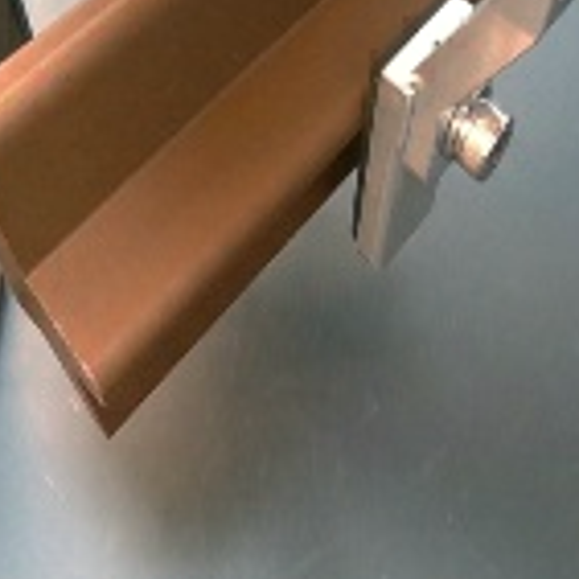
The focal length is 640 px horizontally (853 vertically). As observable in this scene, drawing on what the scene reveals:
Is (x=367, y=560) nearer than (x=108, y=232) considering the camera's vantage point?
No

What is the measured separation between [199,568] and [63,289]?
7.2 cm

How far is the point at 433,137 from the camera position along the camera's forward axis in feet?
0.336

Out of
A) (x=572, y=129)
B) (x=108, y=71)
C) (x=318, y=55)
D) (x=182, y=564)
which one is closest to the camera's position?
(x=108, y=71)

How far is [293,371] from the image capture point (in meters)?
0.174

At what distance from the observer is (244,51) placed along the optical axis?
124 mm

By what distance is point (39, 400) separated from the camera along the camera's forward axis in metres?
0.170

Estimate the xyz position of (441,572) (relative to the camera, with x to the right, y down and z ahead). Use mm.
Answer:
(36, 50, 155)

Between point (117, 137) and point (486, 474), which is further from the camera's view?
point (486, 474)

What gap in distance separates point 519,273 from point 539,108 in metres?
0.050

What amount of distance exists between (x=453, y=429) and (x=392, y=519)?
25 mm

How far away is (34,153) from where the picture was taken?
10.1cm

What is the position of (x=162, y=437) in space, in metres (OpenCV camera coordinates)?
(-0.033, 0.029, 0.167)

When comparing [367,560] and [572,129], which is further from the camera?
[572,129]

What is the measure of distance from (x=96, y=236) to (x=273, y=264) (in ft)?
0.272

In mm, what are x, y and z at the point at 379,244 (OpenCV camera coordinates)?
(17, -7, 125)

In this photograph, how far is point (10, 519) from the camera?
15.8cm

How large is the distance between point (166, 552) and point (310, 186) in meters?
0.079

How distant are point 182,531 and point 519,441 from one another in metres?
0.086

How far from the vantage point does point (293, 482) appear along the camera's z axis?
163 mm

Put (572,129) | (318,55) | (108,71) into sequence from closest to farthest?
(108,71) → (318,55) → (572,129)

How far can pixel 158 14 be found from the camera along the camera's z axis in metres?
0.110

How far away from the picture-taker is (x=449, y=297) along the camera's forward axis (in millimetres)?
183
